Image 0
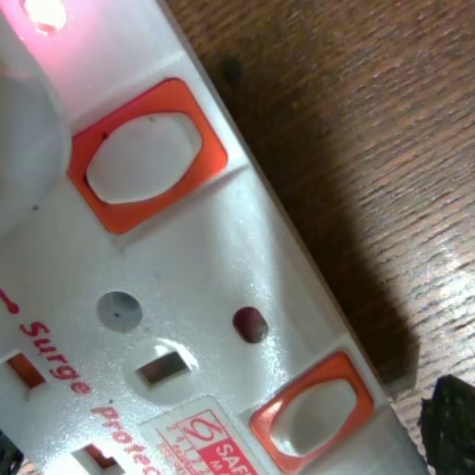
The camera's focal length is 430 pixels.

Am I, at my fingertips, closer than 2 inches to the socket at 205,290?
Yes.
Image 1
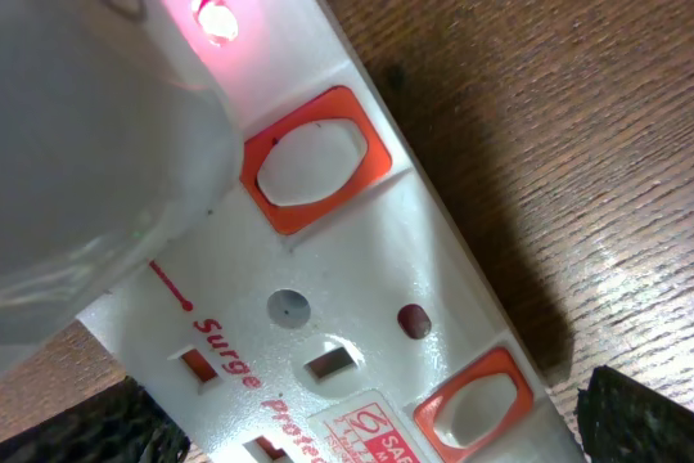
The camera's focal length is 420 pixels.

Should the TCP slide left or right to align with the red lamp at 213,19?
Left.
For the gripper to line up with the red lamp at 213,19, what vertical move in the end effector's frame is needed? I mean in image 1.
Up: 2.9 inches.
